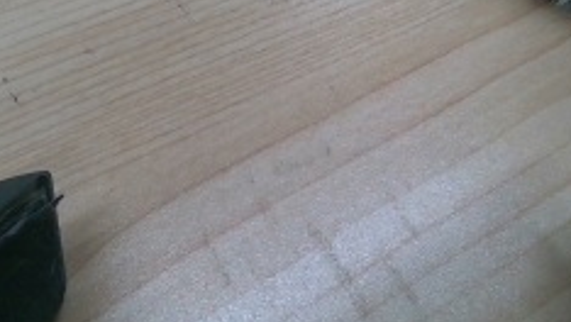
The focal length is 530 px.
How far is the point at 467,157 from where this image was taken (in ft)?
0.362

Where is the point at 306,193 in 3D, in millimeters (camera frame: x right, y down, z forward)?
(4, 7, 106)

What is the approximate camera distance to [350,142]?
11.1 centimetres

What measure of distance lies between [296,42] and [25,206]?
7.1cm

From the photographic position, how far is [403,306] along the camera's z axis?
9.7 centimetres

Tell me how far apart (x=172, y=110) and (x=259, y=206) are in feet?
0.096

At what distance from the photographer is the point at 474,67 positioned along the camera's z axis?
12.0 centimetres

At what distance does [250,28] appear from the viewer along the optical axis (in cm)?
12.4

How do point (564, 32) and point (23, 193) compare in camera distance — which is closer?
point (23, 193)

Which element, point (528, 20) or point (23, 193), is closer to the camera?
point (23, 193)

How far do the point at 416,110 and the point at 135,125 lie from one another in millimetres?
60

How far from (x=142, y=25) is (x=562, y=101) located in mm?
96

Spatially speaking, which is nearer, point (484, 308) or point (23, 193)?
point (23, 193)

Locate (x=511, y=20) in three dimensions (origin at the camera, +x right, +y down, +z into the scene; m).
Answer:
(0.053, -0.033, 0.126)

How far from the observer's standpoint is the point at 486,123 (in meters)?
0.114

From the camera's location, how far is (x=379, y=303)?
0.318ft

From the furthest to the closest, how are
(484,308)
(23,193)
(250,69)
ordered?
1. (250,69)
2. (484,308)
3. (23,193)

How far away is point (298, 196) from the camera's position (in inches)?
4.16

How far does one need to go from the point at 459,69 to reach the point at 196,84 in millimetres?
59

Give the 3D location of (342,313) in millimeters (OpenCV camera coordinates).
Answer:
(10, 28, 96)

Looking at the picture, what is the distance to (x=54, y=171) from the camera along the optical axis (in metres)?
0.107

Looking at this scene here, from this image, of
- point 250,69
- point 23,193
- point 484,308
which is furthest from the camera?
point 250,69

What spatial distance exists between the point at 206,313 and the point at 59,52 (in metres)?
0.069
